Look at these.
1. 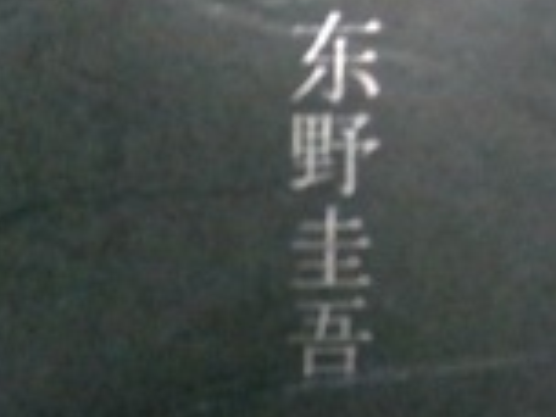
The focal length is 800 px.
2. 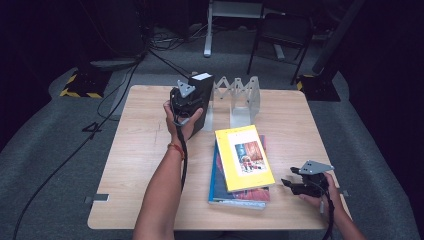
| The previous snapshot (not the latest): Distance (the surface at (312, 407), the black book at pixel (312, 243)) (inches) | 0.5 |
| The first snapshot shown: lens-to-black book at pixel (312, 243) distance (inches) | 2.4 |
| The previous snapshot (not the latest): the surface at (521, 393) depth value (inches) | 2.6 |
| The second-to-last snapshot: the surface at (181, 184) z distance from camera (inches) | 2.3 |
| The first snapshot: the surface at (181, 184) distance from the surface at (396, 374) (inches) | 0.9 |
